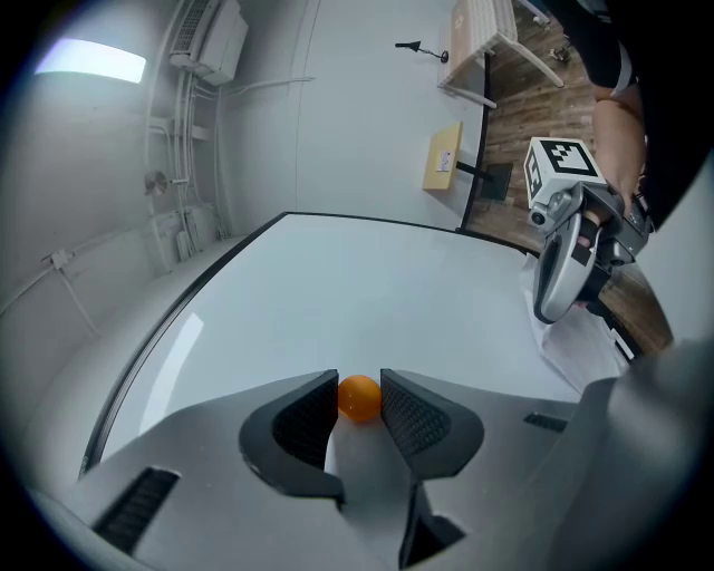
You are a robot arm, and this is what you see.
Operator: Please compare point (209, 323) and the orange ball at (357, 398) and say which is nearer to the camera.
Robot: the orange ball at (357, 398)
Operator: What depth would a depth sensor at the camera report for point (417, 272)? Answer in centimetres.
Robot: 24.7 cm
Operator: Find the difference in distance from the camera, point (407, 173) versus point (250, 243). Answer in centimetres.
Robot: 137.9 cm
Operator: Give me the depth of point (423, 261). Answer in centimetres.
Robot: 28.4 cm
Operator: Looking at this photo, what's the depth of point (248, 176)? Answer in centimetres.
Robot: 158.4 cm
